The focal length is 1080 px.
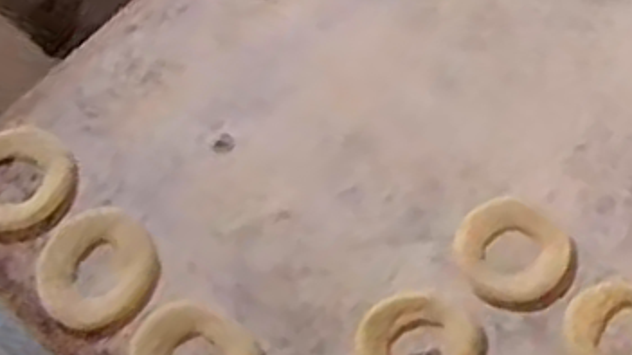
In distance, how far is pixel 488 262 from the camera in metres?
0.604

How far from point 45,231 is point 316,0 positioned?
216 mm

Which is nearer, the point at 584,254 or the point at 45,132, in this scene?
the point at 584,254

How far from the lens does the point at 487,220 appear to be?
2.009ft

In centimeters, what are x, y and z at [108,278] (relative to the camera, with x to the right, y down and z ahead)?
(-11.8, 5.8, 64.8)

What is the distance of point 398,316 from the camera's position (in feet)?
1.986

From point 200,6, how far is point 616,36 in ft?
0.875

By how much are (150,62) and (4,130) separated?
96mm

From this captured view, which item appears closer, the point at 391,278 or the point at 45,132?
the point at 391,278

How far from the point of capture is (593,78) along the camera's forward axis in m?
0.635

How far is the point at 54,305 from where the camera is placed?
2.154ft

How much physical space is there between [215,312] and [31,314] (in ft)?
0.372

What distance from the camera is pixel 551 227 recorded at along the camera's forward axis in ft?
1.986

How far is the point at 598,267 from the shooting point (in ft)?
1.941

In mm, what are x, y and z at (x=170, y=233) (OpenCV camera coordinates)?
(-84, 32, 649)

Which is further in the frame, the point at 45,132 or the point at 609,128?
the point at 45,132

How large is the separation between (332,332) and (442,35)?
0.633ft

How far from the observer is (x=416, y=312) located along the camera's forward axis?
0.603 metres

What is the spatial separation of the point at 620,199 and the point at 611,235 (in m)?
0.023

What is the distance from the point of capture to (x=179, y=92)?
26.95 inches

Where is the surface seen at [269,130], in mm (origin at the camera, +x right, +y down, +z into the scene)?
(-28, -29, 663)
